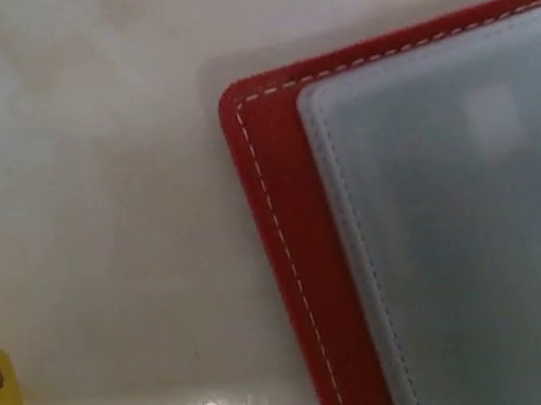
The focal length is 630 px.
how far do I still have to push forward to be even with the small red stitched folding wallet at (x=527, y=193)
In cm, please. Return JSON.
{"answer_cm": 3.0}
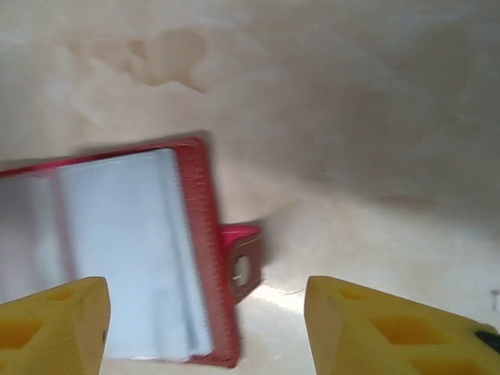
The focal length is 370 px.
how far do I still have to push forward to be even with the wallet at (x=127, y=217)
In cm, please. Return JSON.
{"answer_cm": 7.4}
